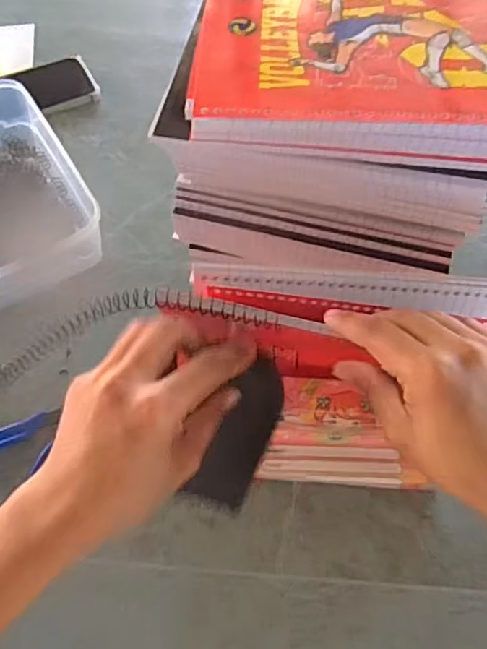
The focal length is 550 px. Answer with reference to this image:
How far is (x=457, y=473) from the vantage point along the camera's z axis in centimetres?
25.2

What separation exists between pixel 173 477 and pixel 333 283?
5.58 inches

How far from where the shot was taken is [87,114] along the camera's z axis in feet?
2.131

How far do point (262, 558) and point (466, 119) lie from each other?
33.8cm

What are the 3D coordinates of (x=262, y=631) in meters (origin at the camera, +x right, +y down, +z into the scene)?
(0.015, 0.220, 0.407)

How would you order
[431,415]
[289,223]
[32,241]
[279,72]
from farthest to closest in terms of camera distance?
[32,241], [289,223], [279,72], [431,415]

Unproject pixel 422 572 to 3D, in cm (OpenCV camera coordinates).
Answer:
(13.5, 18.5, 41.2)

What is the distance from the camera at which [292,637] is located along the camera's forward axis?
0.404 meters

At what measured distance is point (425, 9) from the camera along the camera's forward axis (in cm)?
30.3

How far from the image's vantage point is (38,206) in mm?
576

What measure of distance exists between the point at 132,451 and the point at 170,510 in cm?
19.3

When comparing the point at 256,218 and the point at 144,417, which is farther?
the point at 256,218

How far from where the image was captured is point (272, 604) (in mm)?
414

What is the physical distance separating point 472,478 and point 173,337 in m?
0.161

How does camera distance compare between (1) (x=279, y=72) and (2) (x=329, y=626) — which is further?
(2) (x=329, y=626)

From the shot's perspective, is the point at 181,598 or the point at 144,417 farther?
the point at 181,598

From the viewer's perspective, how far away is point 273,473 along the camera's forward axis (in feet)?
1.409

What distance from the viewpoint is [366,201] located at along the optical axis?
332 millimetres

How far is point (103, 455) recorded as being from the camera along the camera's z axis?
259 millimetres

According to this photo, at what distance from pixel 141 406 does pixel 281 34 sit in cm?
21.3

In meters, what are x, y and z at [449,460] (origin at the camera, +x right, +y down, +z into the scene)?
(0.096, 0.063, 0.251)

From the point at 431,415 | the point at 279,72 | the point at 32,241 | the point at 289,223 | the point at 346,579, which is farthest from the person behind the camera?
the point at 32,241

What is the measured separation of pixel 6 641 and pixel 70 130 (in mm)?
506
